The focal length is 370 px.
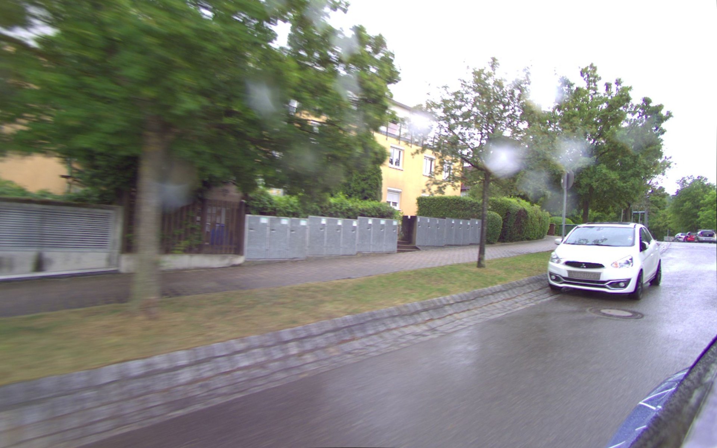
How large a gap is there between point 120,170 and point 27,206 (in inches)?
68.0

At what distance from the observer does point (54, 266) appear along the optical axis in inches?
300

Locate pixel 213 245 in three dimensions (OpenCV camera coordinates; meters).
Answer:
(-3.73, 0.66, 9.85)

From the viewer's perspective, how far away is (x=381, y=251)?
13.6 meters

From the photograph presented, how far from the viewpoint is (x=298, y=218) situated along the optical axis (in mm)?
11350

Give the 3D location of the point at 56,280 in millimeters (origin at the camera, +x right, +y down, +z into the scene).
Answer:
(-5969, 1171, 7448)

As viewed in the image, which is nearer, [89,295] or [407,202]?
[89,295]

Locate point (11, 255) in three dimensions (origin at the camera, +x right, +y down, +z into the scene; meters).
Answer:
(-6.65, 0.66, 7.19)

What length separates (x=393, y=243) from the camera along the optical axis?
14044 millimetres

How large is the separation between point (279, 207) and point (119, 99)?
7.39 meters

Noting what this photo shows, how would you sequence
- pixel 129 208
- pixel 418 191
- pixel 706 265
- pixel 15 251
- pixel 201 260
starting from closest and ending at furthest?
pixel 15 251 < pixel 129 208 < pixel 201 260 < pixel 706 265 < pixel 418 191

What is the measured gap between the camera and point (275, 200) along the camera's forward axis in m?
10.8

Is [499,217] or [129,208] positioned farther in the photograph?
[499,217]

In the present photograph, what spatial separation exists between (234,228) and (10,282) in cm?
473

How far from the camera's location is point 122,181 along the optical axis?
27.0ft

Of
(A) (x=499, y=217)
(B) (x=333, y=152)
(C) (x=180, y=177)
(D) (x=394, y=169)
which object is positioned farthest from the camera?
(D) (x=394, y=169)

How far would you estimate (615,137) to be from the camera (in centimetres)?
1225

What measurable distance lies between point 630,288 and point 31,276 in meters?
11.6

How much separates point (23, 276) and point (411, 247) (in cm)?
1193

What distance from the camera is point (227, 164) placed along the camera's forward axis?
5.40 meters

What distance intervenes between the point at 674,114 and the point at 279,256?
14204mm

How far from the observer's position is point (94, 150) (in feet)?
11.9

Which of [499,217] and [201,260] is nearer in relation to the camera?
[201,260]
